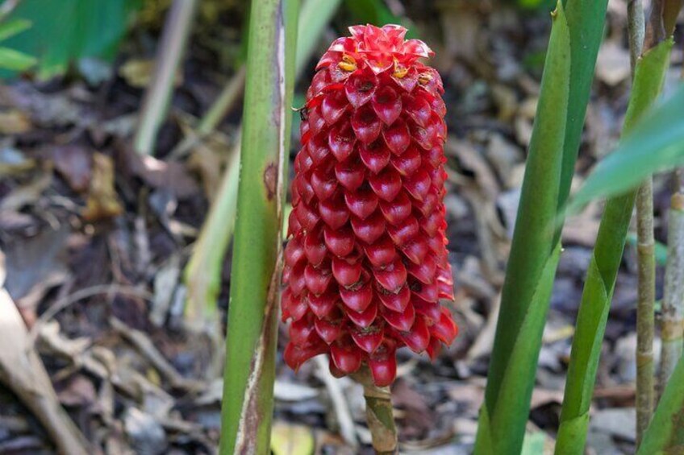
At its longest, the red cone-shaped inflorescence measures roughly 6.5 inches.
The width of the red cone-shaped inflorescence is 2.8 inches.
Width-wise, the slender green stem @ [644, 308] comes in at 0.4 inches.
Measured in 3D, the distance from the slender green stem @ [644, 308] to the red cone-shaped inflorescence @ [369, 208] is 6.9 inches.
